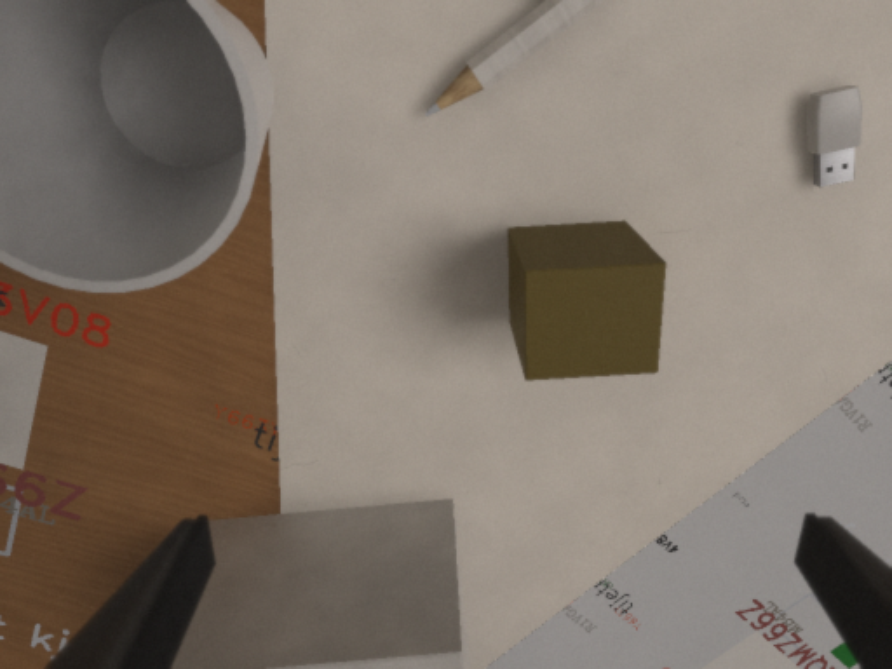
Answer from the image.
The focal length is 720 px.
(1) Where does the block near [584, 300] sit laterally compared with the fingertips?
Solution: right by 33 millimetres
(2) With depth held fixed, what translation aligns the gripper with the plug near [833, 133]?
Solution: right by 121 millimetres, up by 36 millimetres
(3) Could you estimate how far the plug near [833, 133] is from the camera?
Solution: about 243 millimetres
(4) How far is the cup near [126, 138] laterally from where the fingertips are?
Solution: left by 116 millimetres
